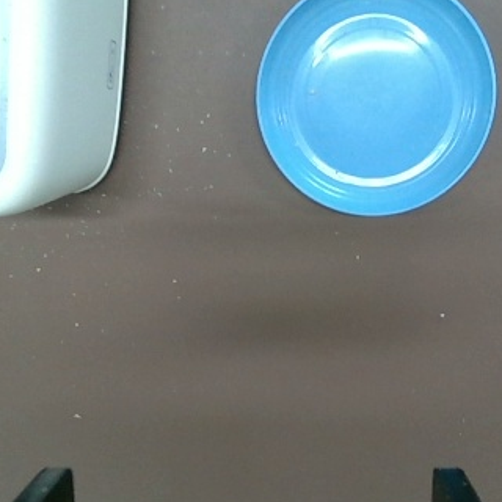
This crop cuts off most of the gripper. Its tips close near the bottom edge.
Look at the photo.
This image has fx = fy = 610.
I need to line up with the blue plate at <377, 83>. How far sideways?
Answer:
Right 3.2 inches.
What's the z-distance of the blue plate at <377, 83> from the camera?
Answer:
20.4 inches.
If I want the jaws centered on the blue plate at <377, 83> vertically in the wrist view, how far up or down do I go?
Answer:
Up 6.8 inches.
